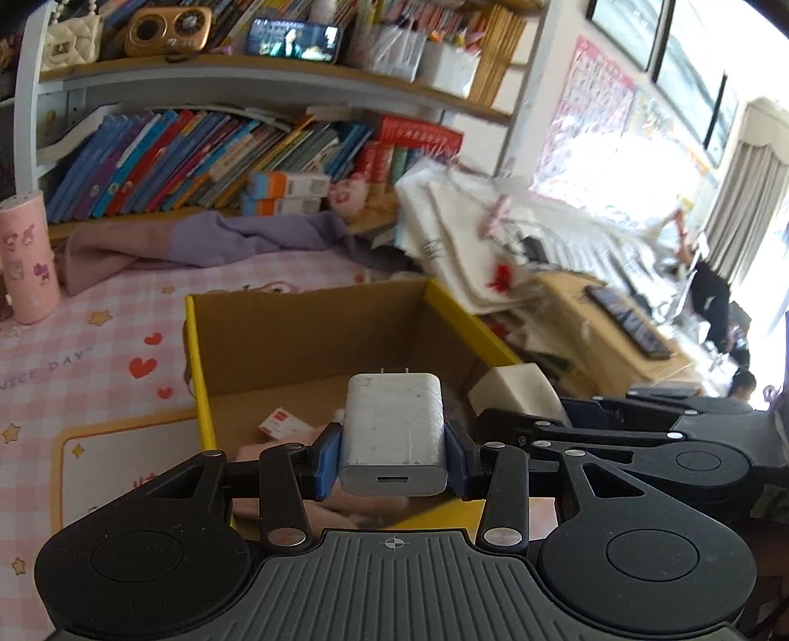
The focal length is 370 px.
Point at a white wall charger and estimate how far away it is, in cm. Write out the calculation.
Pixel: (393, 424)
Endpoints: (342, 435), (444, 435)
Apparent size = 444 - 342 = 102 px
Physical size ≈ 3.6 cm
Distance = focal length · physical size / apparent size = 370 · 3.6 / 102 = 13.1 cm
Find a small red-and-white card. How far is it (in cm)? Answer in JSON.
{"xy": [278, 425], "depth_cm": 29.5}
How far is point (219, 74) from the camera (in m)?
0.450
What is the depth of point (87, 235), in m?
0.389
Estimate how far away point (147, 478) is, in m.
0.230
